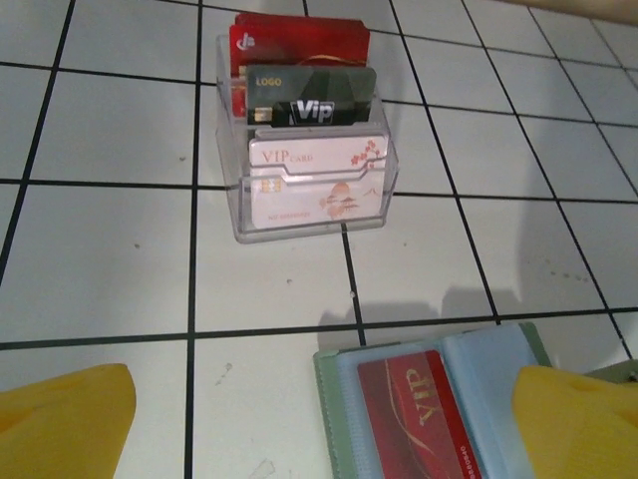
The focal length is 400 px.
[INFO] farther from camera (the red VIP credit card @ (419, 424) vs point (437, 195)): Point (437, 195)
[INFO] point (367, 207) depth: 27cm
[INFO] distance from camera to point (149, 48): 31cm
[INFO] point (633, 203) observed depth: 36cm
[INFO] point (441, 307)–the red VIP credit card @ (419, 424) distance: 8cm
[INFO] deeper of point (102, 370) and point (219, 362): Point (219, 362)
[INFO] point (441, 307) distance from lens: 26cm
